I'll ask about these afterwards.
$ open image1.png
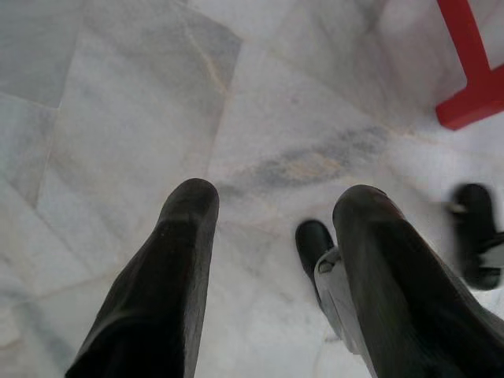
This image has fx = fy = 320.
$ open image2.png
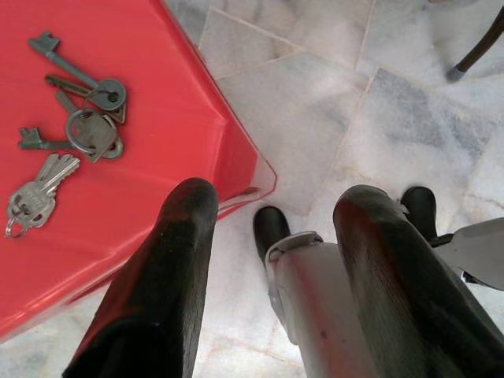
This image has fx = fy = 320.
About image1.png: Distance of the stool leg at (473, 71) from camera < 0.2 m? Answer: no
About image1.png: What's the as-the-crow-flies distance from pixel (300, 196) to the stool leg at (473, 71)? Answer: I get 0.349 m.
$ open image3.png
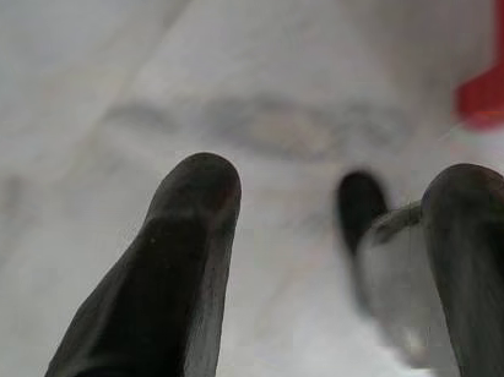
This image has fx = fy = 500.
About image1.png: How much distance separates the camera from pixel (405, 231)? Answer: Roughly 0.074 m.
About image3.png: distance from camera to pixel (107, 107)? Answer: About 0.652 m.
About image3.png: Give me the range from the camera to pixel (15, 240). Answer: Somewhere near 0.684 m.
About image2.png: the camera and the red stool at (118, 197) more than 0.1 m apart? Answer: yes
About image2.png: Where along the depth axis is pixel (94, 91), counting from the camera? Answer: The depth is 0.183 m.
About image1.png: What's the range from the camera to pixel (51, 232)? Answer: Maybe 0.665 m.
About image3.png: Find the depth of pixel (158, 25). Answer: The camera is 0.633 m from pixel (158, 25).
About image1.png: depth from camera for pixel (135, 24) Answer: It's roughly 0.636 m from the lens.
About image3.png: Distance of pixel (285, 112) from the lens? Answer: Roughly 0.637 m from the viewpoint.
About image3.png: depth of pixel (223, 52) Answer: Maybe 0.632 m.
